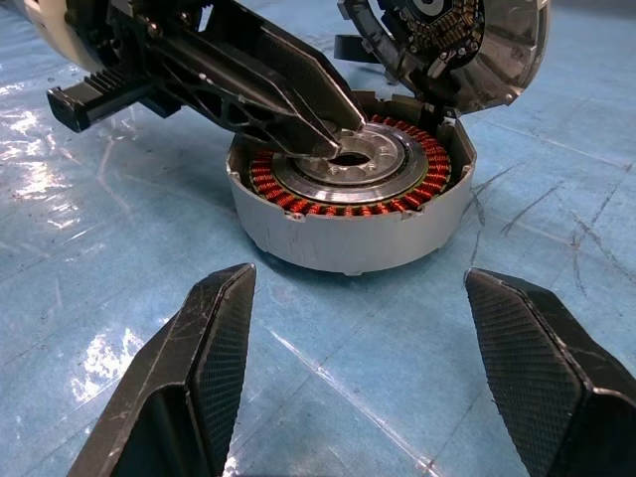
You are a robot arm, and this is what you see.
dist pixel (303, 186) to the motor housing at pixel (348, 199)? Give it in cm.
1.7 cm
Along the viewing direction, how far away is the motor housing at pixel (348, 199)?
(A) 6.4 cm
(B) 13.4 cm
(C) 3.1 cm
B
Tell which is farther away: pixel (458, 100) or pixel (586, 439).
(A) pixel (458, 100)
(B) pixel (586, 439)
A
